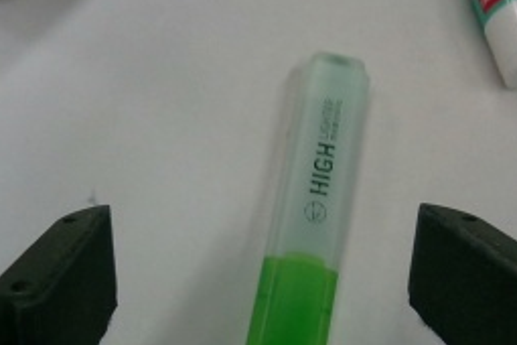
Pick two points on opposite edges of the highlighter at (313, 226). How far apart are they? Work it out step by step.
True span ≈ 2.4 cm
Opposite edges: (271, 218), (343, 232)
Span in pixels = sqrt((343 - 271)^2 + (232 - 218)^2) = 73 px
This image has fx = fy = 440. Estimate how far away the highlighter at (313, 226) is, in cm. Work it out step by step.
Depth = focal length * true span / span in pixels = 440 * 2.4 / 73 = 14.5 cm
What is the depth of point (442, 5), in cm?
18.9
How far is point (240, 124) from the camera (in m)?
0.17
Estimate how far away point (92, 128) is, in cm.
16.5
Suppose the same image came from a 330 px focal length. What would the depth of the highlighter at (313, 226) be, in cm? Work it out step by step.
Depth = focal length * true span / span in pixels = 330 * 2.4 / 73 = 10.8 cm
